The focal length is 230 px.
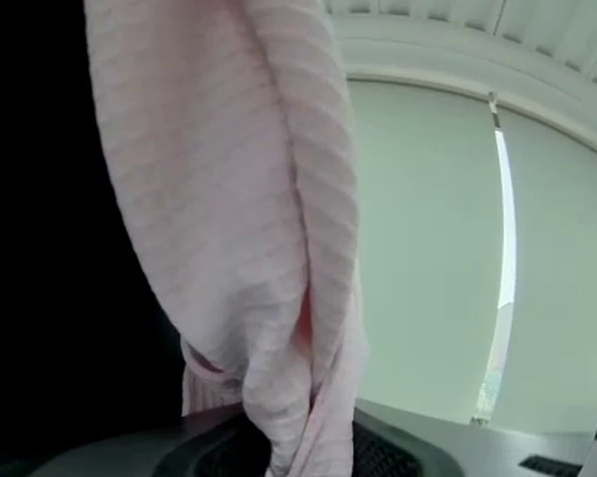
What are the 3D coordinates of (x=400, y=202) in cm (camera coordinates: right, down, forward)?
(45.1, -17.1, 97.5)

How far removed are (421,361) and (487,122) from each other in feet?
4.41

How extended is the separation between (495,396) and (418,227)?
30.72 inches

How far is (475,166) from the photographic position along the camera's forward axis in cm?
96.4

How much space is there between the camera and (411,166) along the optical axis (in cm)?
103.1

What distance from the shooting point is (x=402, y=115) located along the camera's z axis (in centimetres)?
115.8

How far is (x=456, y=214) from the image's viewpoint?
902 millimetres

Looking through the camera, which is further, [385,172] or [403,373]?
[385,172]

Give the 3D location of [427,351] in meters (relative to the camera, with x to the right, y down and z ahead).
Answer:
(0.506, 0.418, 0.733)

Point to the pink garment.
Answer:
(256, 202)

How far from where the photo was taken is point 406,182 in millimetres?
1004

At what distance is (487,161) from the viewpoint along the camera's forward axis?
960 millimetres

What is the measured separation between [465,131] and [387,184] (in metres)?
0.59

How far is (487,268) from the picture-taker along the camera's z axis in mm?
789

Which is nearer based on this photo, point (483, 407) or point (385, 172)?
point (483, 407)

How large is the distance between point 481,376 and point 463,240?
0.57 meters

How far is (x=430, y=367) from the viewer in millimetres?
706

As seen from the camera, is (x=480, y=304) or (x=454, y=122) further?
(x=454, y=122)
